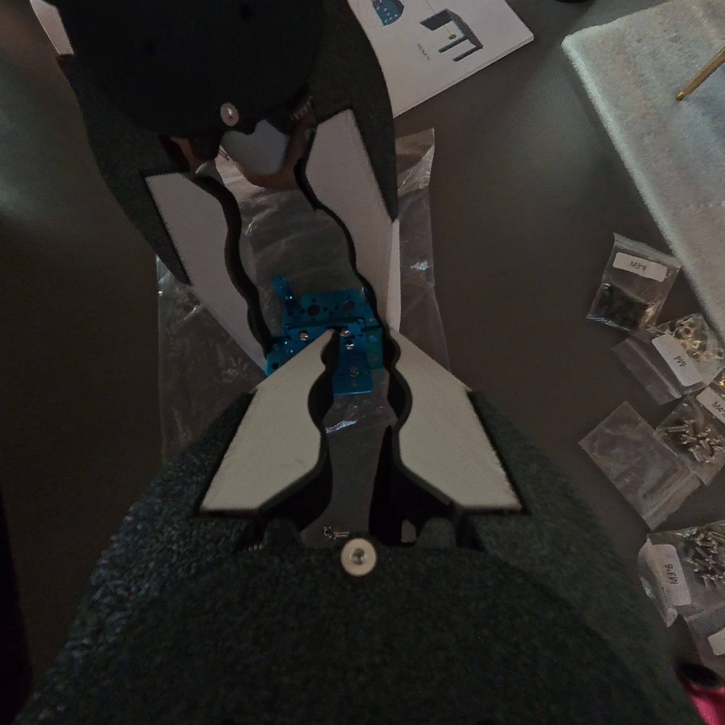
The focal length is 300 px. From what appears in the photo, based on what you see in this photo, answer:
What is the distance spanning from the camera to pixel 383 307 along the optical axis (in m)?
0.145

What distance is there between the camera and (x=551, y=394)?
0.181 metres

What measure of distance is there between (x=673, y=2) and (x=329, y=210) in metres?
0.307

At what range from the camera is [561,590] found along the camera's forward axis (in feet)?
0.166

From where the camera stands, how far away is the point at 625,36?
20.6 cm

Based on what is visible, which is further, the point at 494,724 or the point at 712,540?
the point at 712,540

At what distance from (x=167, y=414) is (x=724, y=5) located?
0.457 meters

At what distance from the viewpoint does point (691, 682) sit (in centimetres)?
15.1

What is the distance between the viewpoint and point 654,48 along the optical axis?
0.205 metres

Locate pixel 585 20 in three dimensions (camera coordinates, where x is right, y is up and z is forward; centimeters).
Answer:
(15.7, 24.0, 21.4)

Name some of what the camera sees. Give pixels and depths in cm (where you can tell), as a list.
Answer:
- bracket [313,313]
- brass rod [702,74]: 18.6 cm
- bag [196,333]: 18.7 cm
- printed sheet [443,43]: 21.2 cm

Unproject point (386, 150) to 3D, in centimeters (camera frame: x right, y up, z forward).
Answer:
(0.9, 7.8, 11.2)

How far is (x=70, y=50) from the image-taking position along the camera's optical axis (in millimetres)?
209

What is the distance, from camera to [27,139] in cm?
20.4

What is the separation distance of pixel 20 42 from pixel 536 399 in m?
0.422

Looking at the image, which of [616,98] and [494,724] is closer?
[494,724]

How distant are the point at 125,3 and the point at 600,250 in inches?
9.58
